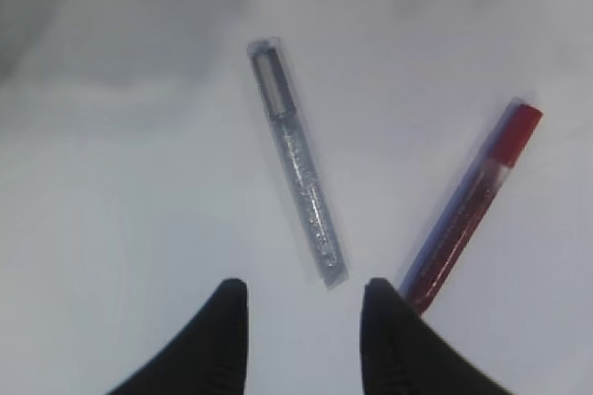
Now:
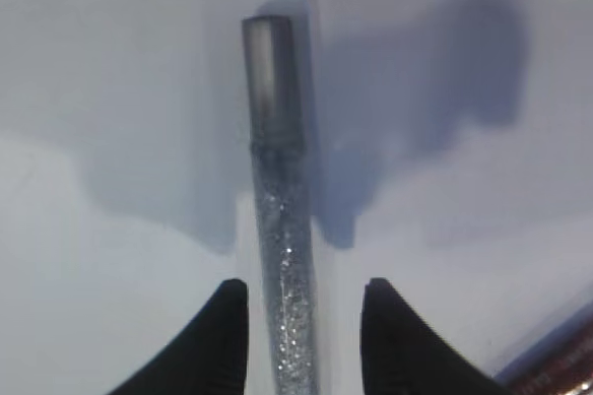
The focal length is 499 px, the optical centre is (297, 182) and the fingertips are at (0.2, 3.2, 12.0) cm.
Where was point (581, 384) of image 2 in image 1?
[481, 204]
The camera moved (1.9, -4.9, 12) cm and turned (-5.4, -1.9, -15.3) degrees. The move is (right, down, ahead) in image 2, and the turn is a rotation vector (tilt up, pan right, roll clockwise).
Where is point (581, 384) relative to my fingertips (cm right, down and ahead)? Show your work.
In image 1: (481, 204)
Lens distortion: small
With the camera's turn undone = (481, 204) rotated by (5.4, 1.9, 15.3) degrees = (493, 208)
Parallax in y = 208 - 384 = -176 px
Pixels from centre = 208 - 182 = 26 px
Depth = (focal length · move down - pixels from centre · move ahead) / parallax = (499 · (-4.9) - 26 · 12) / (-176) = (-2445.1 - 312) / (-176) = -2757.1 / (-176) = 15.7 cm
Right of the camera = (x - centre x) · depth / focal length = (581 - 297) · 15.7 / 499 = 8.9 cm
Down from the camera = (y - centre y) · depth / focal length = (384 - 182) · 15.7 / 499 = 6.4 cm
From the fingertips = (right, down, depth) - fingertips = (8.9, 6.4, 15.7) - (0.2, 3.2, 12.0) = (8.7, 3.2, 3.7) cm
Between the fingers? no
